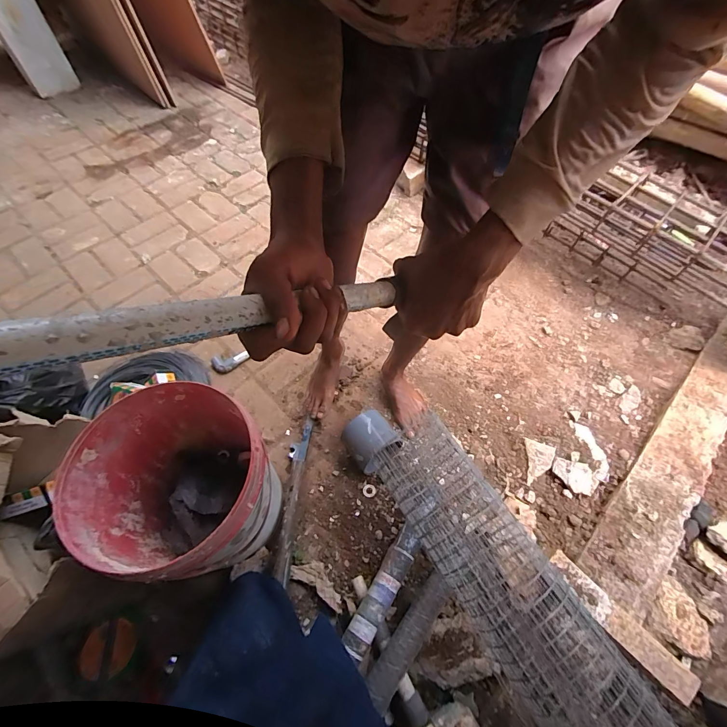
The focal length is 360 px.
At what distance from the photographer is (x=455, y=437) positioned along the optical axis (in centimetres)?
98.7

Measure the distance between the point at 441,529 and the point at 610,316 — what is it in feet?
3.016

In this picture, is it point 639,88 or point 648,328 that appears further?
point 648,328

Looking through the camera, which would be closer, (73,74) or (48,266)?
(48,266)

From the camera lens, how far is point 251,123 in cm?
180.7

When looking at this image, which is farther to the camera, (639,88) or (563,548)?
(563,548)

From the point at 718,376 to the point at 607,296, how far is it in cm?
38.5

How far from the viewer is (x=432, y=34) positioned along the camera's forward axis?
27.4cm

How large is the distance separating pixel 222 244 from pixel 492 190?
4.077 feet

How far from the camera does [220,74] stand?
6.285 ft

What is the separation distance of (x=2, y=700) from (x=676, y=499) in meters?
1.449

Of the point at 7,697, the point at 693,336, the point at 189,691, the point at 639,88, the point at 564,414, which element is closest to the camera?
the point at 639,88

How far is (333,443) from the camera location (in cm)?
99.2

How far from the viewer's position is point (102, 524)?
0.646 metres

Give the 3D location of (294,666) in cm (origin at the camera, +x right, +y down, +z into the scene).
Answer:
(-10.6, 46.2, 55.5)

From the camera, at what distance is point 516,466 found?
92.9 centimetres

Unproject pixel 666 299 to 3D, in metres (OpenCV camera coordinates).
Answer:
(1.012, -0.215, 1.216)

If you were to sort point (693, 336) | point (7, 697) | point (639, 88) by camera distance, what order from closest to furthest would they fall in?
1. point (639, 88)
2. point (7, 697)
3. point (693, 336)

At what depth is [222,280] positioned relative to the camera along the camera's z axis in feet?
4.158

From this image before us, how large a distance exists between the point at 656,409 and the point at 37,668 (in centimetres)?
156.0

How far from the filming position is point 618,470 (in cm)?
91.1

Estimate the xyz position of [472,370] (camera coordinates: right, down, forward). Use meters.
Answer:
(0.332, 0.023, 1.112)

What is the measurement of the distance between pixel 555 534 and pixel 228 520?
2.390ft
